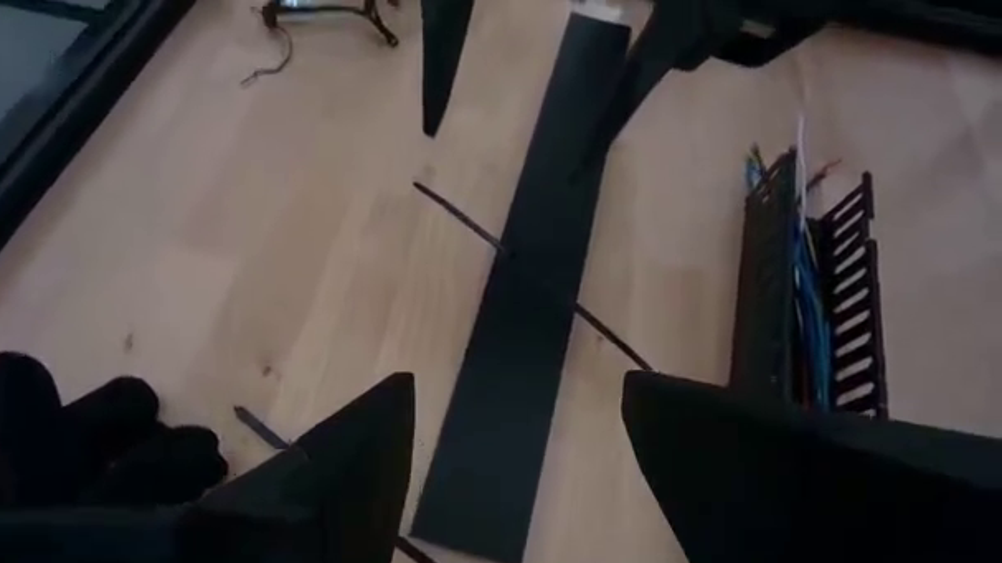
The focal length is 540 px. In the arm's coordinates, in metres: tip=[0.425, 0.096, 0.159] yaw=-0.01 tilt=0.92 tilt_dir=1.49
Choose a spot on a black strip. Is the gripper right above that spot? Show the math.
Black strip: at (479, 489)
Going straight down, the gripper lands at: (471, 528)
Offset right in the picture ≈ 0.004 m
Offset up in the picture ≈ 0.016 m
Picture right, in the arm's axes = (cos(yaw), sin(yaw)) = (cos(-0.01), sin(-0.01)) = (1.000, -0.010)
Picture up, in the arm's axes = (-sin(yaw), cos(yaw)) = (0.010, 1.000)
Move = offset right × picture right + offset up × picture up = 0.004 × (1.000, -0.010) + 0.016 × (0.010, 1.000) = (0.004, 0.016) m
New position = tip + move = (0.425, 0.096) + (0.004, 0.016) = (0.429, 0.112) m
Distance to move = √(0.004² + 0.016²) = 0.016 m
Lined up (within 0.02 m)? 0.016 < 0.02, so yes
